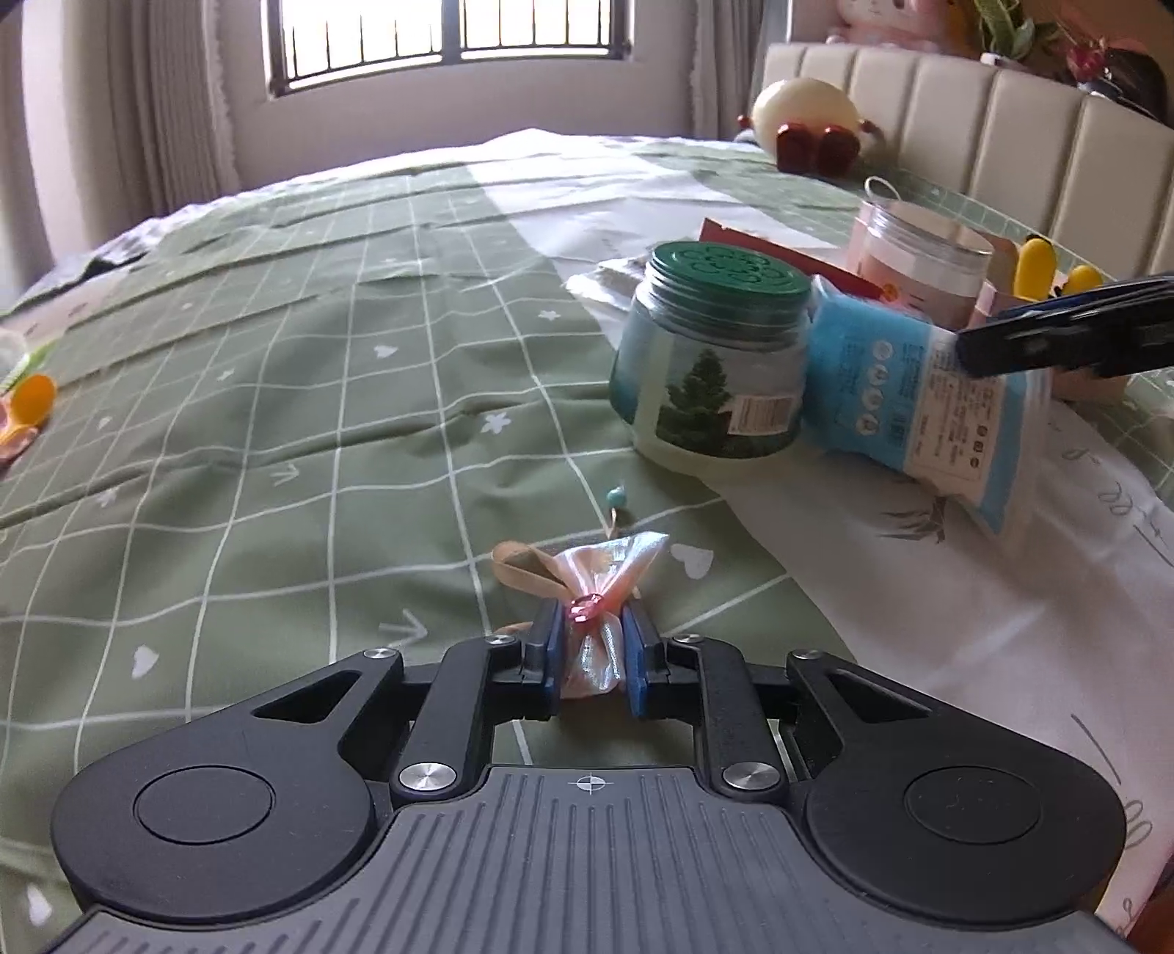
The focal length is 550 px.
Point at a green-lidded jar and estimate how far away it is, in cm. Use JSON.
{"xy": [711, 359], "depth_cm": 19.0}
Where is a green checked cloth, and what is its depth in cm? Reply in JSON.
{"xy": [348, 385], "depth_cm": 26.5}
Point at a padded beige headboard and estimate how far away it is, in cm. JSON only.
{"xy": [976, 120], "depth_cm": 61.8}
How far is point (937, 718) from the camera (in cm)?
6.6
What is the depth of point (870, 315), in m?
0.203
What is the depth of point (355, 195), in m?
0.653
